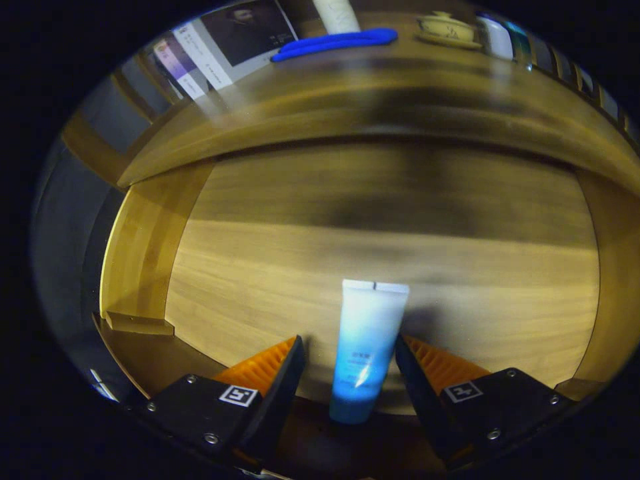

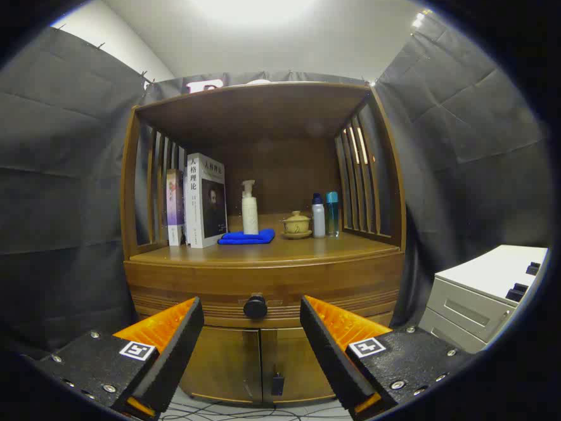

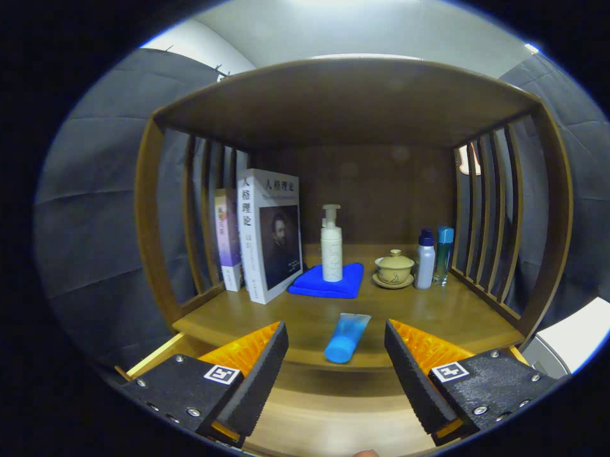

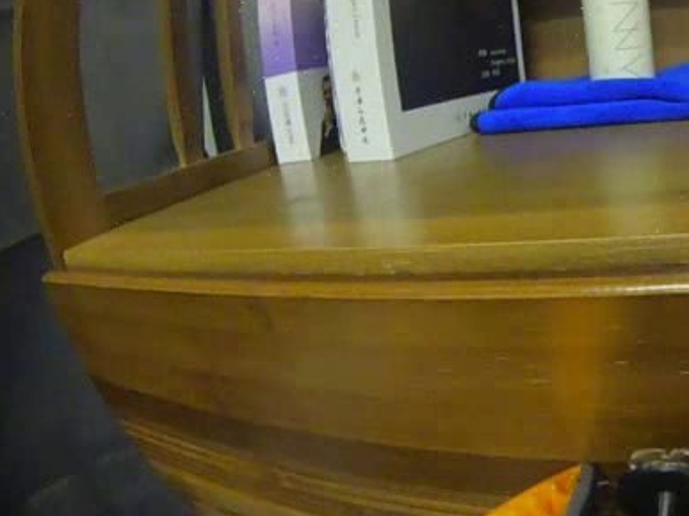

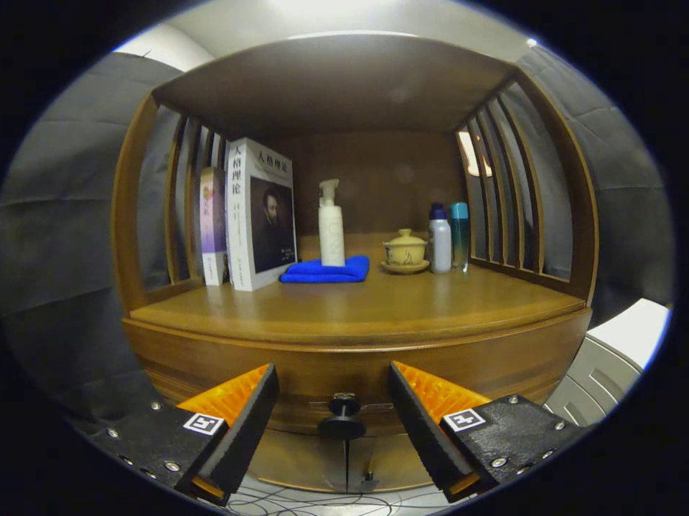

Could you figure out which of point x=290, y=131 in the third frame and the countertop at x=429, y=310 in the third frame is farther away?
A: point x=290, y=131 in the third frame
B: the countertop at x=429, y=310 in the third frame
A
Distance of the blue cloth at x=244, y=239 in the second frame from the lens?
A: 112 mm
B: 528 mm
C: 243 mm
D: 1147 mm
B
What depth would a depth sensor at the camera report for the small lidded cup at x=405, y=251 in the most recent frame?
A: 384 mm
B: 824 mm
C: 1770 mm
A
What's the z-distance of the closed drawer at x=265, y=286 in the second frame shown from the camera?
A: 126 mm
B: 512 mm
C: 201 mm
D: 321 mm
D
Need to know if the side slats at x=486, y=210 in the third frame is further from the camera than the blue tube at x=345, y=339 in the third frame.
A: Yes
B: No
A
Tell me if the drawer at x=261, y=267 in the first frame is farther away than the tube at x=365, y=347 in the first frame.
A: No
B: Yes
B
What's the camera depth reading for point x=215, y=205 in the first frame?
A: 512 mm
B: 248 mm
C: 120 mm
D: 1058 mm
B
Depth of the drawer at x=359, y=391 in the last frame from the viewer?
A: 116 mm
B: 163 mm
B
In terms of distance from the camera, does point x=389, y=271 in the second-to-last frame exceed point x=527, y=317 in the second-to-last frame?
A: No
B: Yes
B
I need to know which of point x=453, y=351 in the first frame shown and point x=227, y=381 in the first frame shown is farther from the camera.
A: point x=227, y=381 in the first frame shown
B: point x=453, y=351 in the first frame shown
B
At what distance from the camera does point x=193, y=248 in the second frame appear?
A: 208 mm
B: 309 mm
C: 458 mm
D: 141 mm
C
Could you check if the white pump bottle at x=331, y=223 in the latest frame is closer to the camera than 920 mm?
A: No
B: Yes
B
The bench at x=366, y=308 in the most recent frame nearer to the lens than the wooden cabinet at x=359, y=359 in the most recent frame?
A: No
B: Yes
A
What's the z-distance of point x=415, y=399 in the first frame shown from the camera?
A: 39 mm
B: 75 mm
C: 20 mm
B
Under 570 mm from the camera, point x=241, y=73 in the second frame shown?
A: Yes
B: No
B
